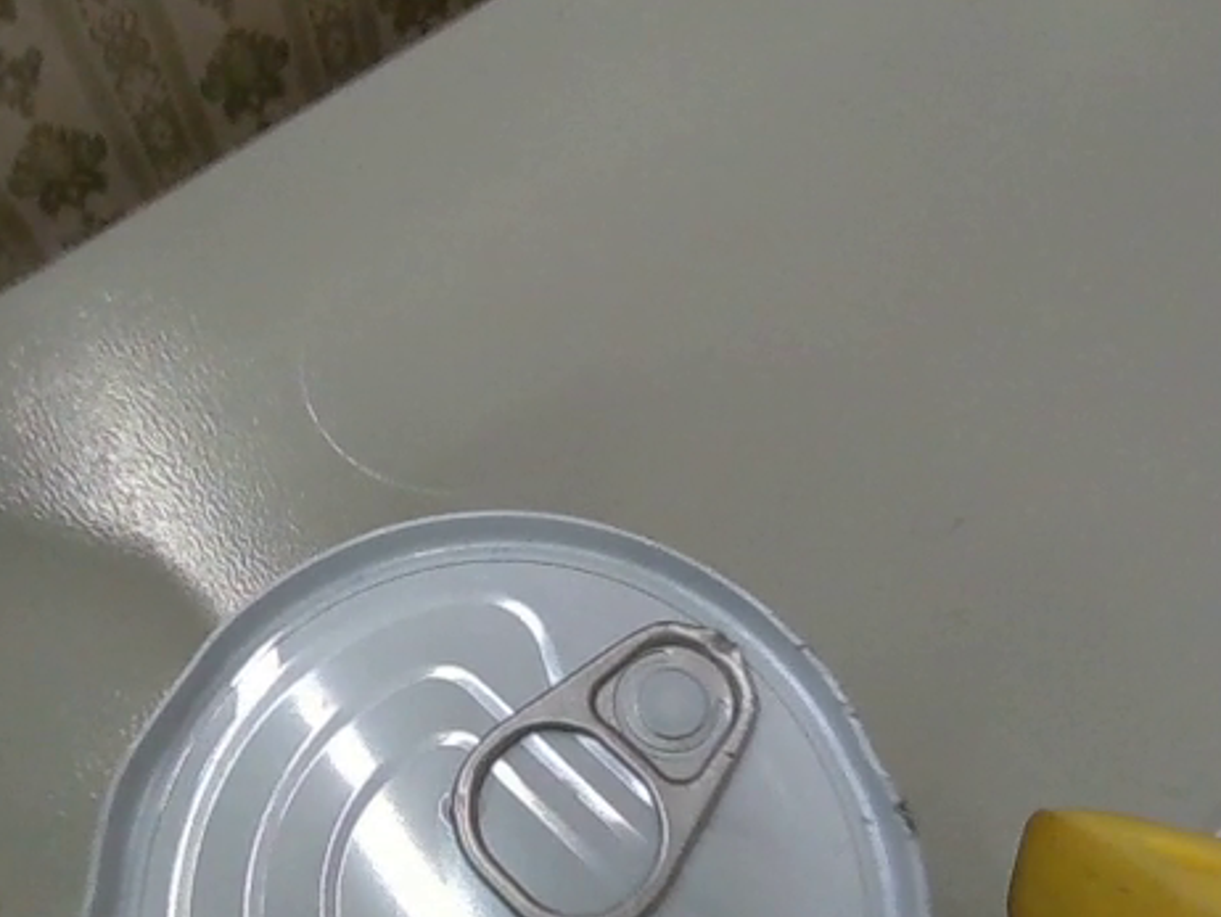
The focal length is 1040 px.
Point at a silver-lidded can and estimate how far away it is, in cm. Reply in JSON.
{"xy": [506, 815], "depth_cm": 9.7}
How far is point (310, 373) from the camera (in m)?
0.19
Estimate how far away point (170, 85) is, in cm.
68.0
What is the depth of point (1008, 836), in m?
0.15
